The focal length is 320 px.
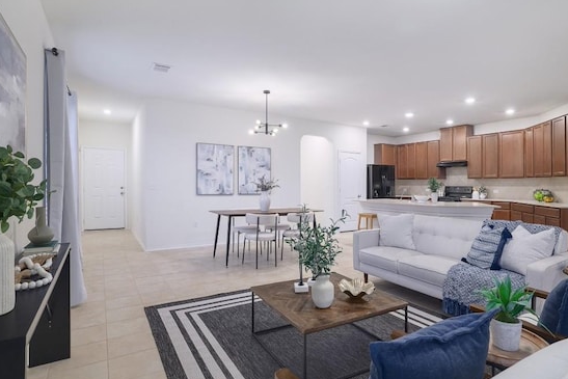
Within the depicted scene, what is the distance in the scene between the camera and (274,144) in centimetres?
702

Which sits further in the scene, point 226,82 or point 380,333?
point 226,82

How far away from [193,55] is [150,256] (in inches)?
126

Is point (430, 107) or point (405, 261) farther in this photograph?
point (430, 107)

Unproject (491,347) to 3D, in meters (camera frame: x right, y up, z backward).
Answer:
(0.88, -0.67, -1.34)

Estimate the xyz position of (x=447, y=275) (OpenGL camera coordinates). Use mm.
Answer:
(1425, -755, -2785)

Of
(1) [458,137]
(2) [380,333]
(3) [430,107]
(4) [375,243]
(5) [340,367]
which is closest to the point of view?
(5) [340,367]

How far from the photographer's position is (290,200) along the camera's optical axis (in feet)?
23.7

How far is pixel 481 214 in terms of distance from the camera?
4.10 meters

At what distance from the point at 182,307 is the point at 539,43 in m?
4.59

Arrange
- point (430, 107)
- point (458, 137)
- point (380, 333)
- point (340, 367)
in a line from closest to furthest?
point (340, 367), point (380, 333), point (430, 107), point (458, 137)

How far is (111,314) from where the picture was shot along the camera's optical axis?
9.72 ft

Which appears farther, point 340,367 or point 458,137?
point 458,137

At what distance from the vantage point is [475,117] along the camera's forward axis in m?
7.06

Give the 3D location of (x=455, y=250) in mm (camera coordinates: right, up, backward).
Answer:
(1732, -622, -3228)

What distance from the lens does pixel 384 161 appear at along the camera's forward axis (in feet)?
30.4

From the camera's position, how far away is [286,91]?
5333mm

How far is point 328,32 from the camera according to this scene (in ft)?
10.8

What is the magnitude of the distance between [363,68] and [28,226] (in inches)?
156

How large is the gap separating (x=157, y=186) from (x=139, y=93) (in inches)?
63.1

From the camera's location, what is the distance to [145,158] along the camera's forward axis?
231 inches

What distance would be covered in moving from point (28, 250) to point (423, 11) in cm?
350

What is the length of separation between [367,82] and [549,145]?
3729mm
